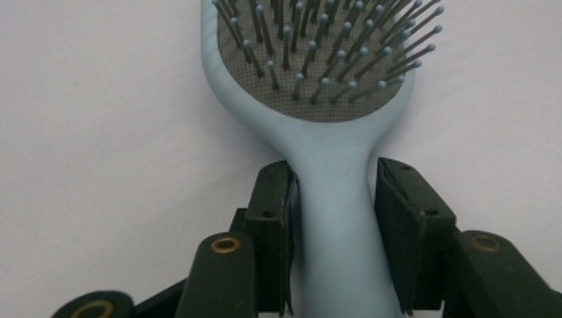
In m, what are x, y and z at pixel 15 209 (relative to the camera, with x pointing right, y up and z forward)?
(-0.094, -0.018, 0.126)

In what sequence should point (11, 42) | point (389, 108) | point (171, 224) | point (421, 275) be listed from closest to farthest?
point (421, 275) < point (389, 108) < point (171, 224) < point (11, 42)

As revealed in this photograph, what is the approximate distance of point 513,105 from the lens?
0.117m

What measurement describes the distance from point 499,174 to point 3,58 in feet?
0.659

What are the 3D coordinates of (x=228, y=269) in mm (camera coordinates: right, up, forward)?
(-9, -20, 61)

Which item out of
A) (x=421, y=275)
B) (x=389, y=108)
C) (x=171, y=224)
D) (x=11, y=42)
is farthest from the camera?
(x=11, y=42)

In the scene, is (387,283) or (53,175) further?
(53,175)

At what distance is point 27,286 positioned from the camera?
114mm

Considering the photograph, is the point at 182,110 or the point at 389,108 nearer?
the point at 389,108

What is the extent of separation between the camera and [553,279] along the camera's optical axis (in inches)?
3.71

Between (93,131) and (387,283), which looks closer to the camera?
(387,283)

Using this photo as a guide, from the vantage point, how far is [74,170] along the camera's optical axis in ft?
0.423

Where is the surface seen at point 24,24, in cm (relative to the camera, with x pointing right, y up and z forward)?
(-11.4, 6.0, 16.2)

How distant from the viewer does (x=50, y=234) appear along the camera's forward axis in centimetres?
12.0

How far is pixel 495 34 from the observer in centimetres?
12.9

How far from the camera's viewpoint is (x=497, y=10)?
0.134 meters

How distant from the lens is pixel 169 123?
0.132 metres

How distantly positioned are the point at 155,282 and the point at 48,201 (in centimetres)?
5.1

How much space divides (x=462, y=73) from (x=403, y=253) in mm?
82

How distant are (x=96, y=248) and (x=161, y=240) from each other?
22 millimetres

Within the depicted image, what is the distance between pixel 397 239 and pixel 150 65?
11.7 cm

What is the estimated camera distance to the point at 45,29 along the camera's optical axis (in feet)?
0.522
